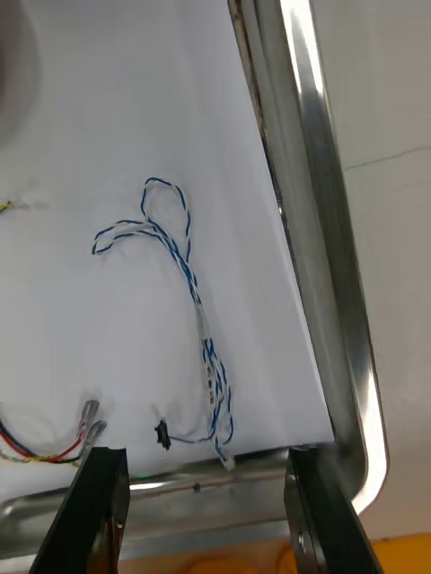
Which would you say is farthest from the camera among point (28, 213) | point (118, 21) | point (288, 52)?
point (28, 213)

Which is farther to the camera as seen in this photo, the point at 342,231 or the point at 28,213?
the point at 28,213

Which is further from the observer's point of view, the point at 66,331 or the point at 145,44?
the point at 66,331

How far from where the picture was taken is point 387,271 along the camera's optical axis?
178 mm

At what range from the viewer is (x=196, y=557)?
0.748 feet

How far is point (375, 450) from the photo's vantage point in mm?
163

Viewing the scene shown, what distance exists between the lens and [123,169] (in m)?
0.173

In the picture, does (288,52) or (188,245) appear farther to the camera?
(188,245)

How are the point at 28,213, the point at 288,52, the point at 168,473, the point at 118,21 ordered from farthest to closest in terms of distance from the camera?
the point at 168,473 → the point at 28,213 → the point at 118,21 → the point at 288,52

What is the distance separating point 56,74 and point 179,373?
16.1cm

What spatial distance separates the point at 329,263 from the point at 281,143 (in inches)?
2.33

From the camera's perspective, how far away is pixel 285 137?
15.6cm

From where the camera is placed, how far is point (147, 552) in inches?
7.41

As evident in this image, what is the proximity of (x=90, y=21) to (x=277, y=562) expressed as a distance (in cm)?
31.9

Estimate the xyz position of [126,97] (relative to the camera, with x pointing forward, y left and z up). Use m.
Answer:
(0.165, 0.038, 0.089)

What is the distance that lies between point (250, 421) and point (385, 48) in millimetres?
195

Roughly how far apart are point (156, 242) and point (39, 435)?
0.138 metres

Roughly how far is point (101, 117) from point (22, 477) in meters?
0.217

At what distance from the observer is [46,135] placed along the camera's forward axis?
172 millimetres

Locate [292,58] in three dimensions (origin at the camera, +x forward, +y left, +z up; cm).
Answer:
(13.2, -3.2, 8.6)

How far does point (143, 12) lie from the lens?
0.515 ft

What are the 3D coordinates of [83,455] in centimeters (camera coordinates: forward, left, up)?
(21.1, 7.5, -10.1)

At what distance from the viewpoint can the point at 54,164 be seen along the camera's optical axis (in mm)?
175
